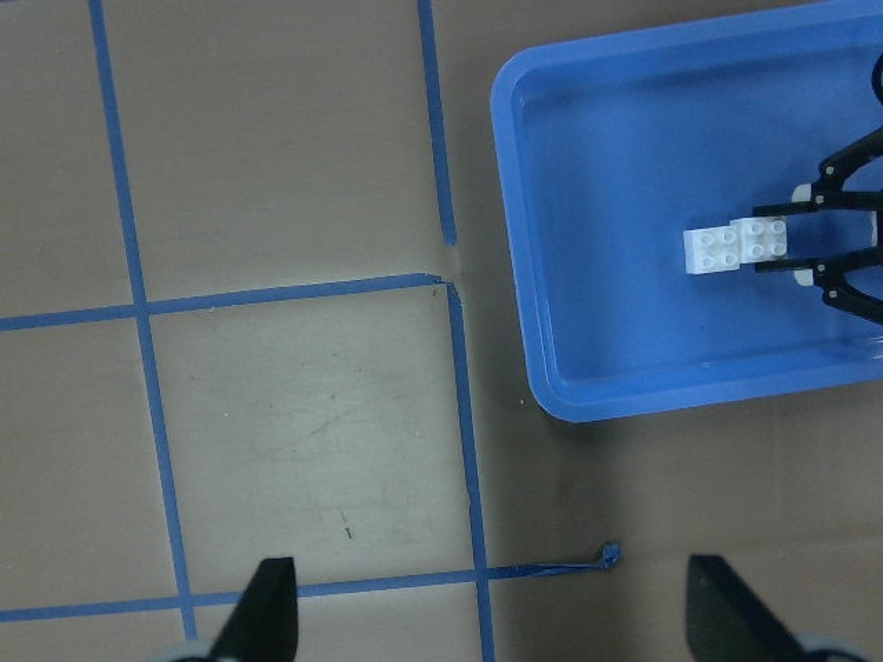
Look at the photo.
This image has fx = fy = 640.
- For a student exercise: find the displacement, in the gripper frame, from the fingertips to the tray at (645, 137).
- Shift 132 millimeters right, 166 millimeters up and 332 millimeters forward.
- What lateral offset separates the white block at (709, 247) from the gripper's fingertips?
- Roughly 176 millimeters right.
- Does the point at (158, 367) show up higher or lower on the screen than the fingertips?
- The point at (158, 367) is higher in the photo.
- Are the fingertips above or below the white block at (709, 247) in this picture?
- The fingertips appear below the white block at (709, 247) in the picture.
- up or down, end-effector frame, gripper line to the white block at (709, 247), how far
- Roughly 85 millimeters up.
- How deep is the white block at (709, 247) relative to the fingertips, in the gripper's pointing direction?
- 313 millimeters from the fingertips.
